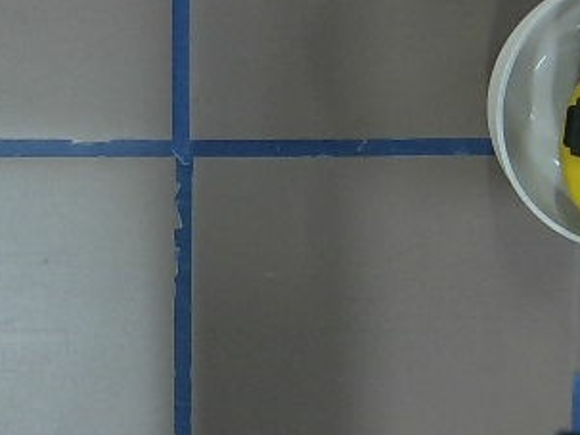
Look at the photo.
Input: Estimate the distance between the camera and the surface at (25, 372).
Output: The depth of the surface at (25, 372) is 511 mm.
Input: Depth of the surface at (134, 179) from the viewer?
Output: Looking through the camera, the surface at (134, 179) is about 505 mm away.
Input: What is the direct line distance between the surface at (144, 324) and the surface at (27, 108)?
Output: The distance of the surface at (144, 324) from the surface at (27, 108) is about 142 mm.
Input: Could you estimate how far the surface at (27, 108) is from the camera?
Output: The depth of the surface at (27, 108) is 489 mm.
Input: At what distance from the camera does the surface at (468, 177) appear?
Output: The surface at (468, 177) lies at roughly 537 mm from the camera.
